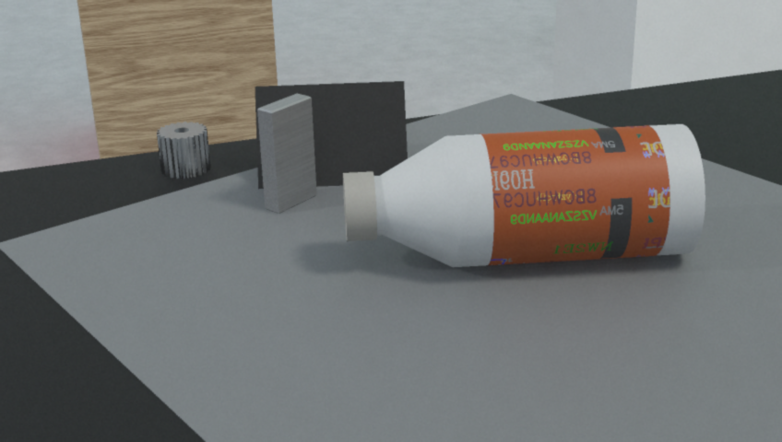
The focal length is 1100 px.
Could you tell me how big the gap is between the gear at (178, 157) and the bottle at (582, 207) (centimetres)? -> 12.6 centimeters
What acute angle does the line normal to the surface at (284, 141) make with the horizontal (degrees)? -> 0°
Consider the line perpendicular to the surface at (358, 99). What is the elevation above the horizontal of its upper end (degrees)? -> 29°
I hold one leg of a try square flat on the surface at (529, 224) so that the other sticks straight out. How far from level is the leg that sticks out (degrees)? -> 1°
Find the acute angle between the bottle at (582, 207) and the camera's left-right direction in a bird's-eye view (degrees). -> 5°
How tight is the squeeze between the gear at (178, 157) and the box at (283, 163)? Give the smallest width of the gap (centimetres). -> 6.1 centimeters
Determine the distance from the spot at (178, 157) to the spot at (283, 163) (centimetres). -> 7.8 centimeters
